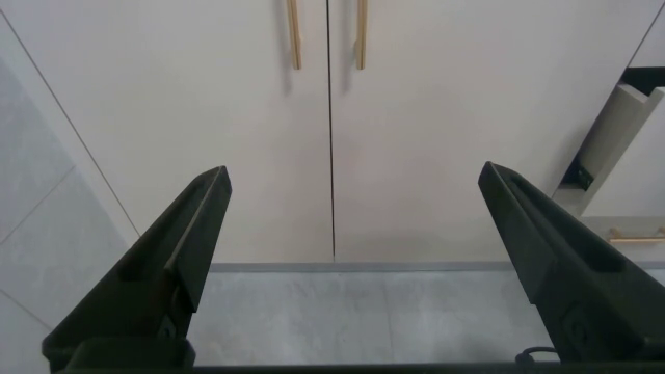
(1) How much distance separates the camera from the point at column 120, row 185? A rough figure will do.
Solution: around 56 cm
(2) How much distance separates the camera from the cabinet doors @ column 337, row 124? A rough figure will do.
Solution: around 49 cm
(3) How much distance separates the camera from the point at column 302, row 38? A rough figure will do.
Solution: around 41 cm
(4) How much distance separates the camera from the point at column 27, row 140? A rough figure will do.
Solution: around 45 cm
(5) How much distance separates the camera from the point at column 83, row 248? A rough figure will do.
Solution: around 55 cm
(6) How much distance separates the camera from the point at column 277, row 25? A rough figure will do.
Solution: around 40 cm
